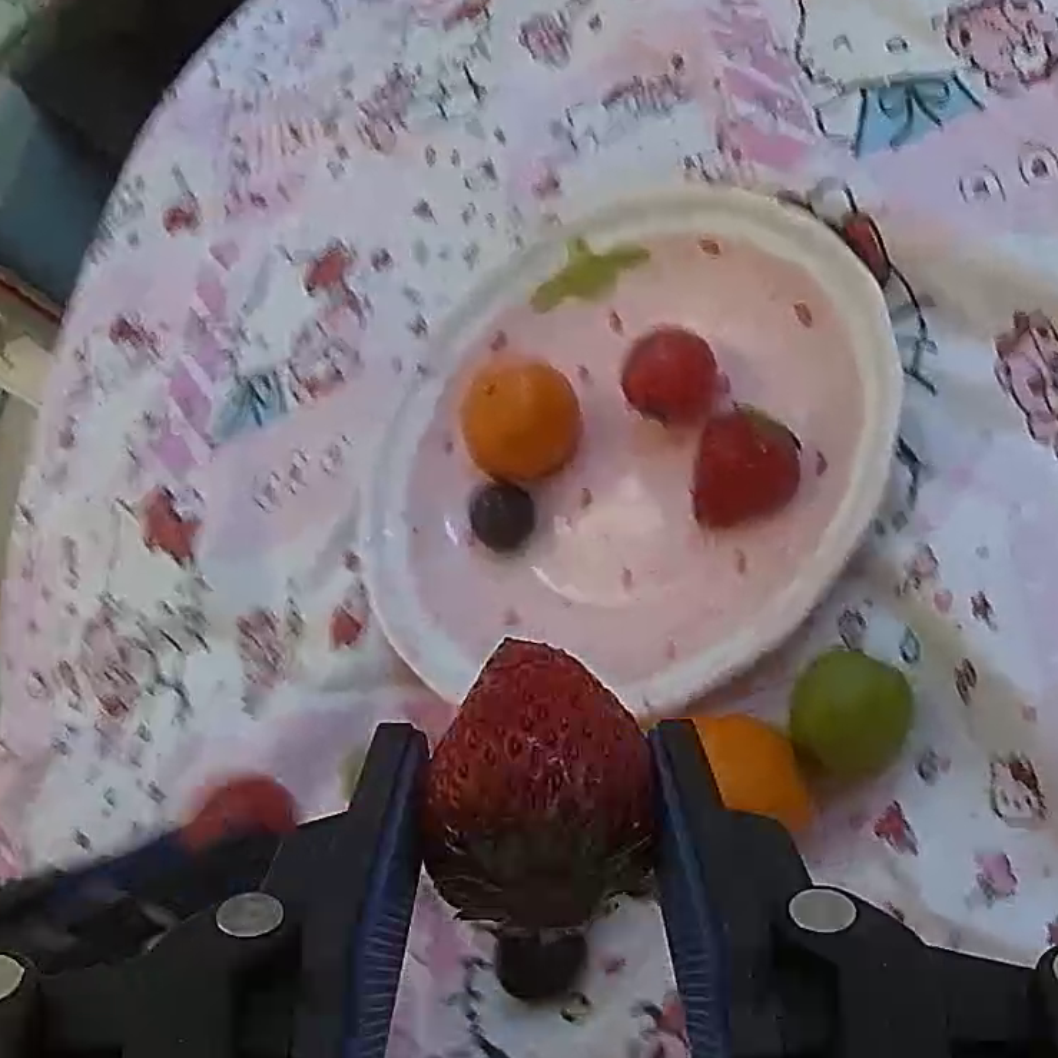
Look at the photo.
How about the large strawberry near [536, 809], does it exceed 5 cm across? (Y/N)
N
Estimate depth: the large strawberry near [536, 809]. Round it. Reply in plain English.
From the lens, the large strawberry near [536, 809] is about 10 cm away.
